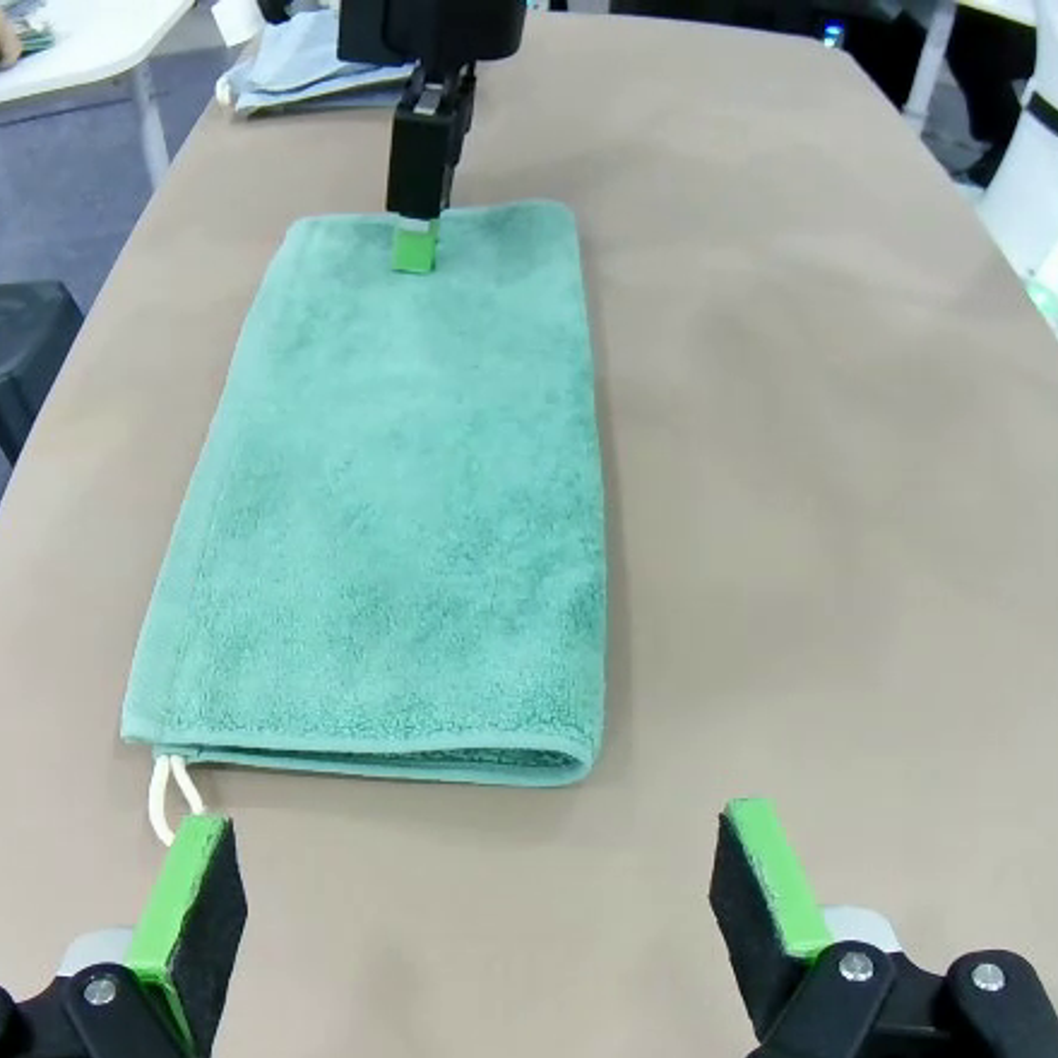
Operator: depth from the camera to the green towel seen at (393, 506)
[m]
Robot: Approximately 0.37 m.
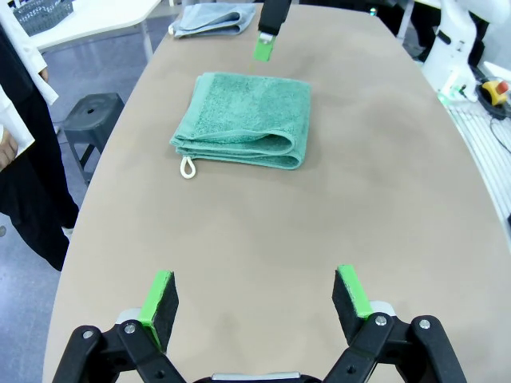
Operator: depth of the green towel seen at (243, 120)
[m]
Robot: Approximately 0.39 m.
